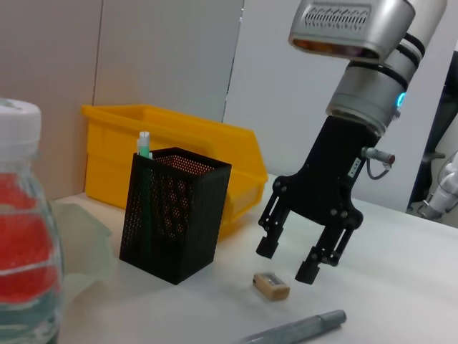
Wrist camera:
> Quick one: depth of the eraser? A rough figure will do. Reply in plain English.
In camera coordinates, the eraser has a depth of 41 cm.
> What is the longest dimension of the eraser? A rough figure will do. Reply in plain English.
At full length, the eraser measures close to 4 cm.
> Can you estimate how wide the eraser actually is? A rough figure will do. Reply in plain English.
The eraser is approximately 2 cm in width.
